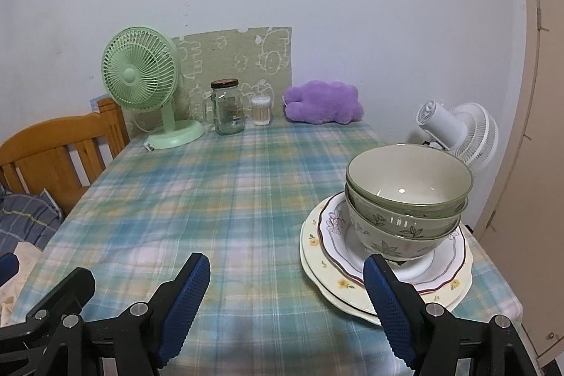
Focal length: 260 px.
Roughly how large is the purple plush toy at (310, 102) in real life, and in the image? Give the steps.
True size ≈ 21.5 cm
Edge pixels: (284, 102), (359, 102)
Apparent size = 359 - 284 = 75 px
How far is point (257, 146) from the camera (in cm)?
57.9
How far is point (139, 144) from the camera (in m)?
0.631
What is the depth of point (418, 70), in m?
0.719
